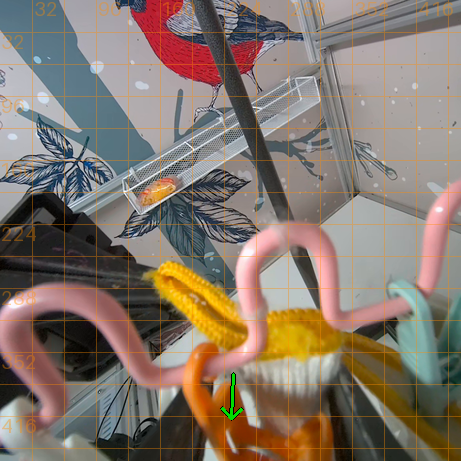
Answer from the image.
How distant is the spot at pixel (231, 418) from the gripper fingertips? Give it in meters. about 0.023 m
